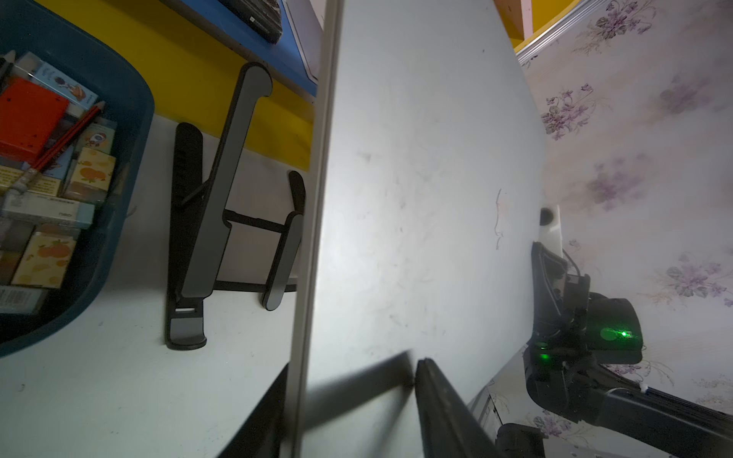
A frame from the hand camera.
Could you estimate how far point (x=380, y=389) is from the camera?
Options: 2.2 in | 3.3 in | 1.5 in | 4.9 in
3.3 in
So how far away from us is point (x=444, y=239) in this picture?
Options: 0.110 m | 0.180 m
0.110 m
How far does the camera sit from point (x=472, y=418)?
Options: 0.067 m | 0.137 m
0.067 m
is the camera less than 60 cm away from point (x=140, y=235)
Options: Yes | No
Yes
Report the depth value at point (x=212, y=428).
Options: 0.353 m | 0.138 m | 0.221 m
0.221 m
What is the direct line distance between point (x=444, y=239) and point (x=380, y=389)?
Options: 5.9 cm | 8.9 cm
5.9 cm
